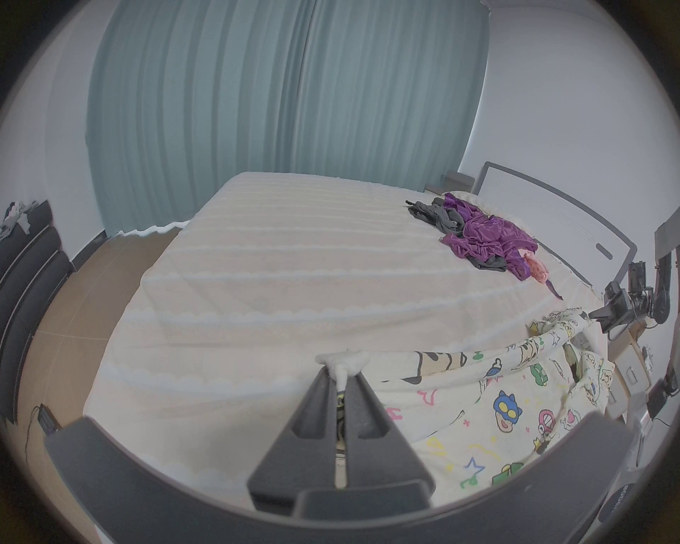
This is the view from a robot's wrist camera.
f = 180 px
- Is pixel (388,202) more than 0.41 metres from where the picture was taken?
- yes
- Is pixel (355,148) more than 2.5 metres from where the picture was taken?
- no
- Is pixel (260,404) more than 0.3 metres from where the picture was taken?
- no
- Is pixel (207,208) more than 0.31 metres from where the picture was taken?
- yes
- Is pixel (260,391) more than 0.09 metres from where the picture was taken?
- yes
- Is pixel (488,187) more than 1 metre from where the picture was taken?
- yes
